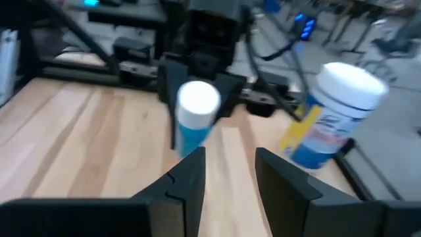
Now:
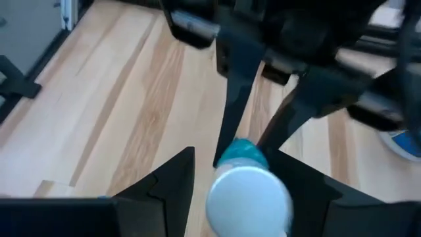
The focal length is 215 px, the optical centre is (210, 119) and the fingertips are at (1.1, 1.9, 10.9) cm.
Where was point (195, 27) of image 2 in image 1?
[139, 69]
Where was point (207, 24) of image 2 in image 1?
[146, 67]
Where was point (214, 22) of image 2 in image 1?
[150, 66]
